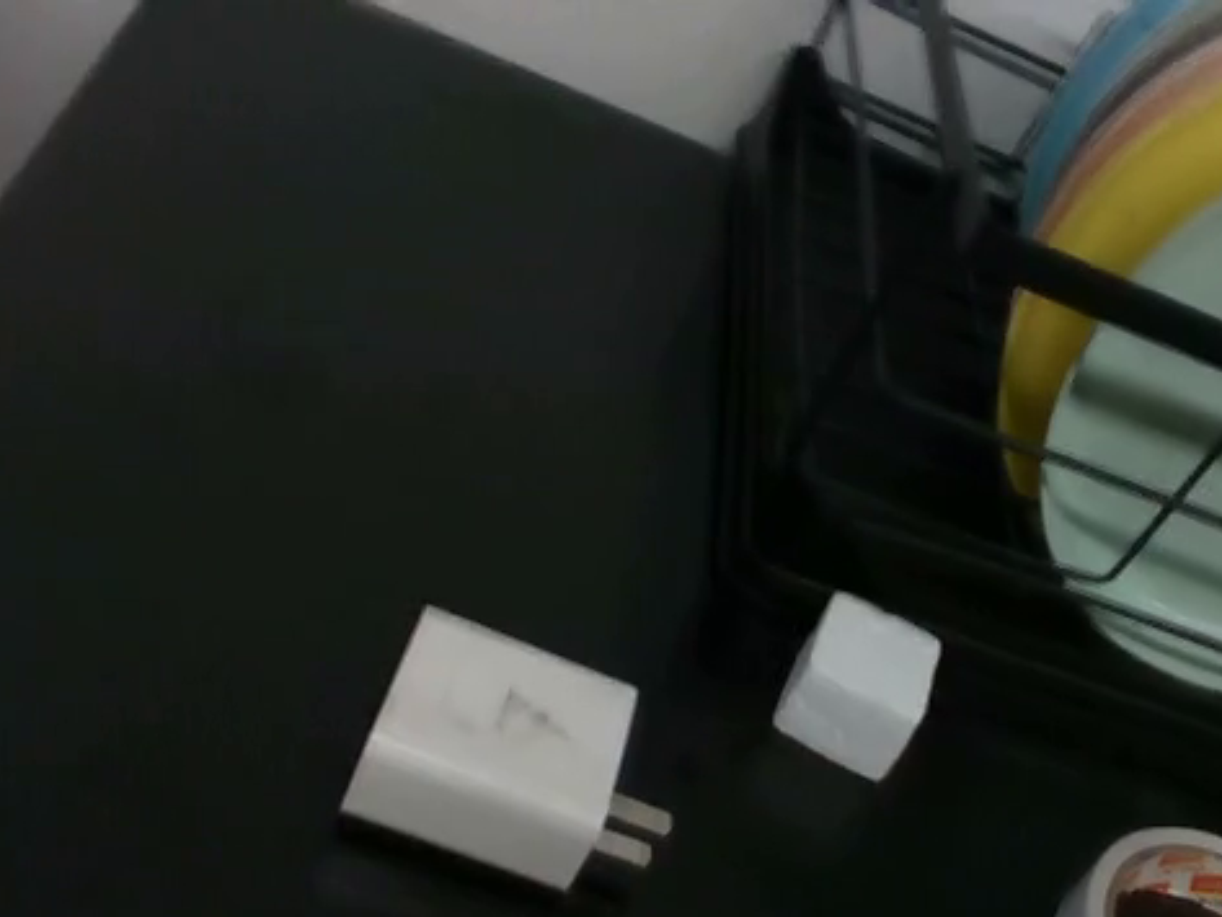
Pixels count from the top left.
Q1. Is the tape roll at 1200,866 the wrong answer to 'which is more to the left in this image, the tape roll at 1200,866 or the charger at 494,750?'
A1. Yes

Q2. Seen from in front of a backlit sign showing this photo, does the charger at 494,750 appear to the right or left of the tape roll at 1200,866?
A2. Left

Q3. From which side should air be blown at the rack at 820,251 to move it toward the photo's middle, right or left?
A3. Right

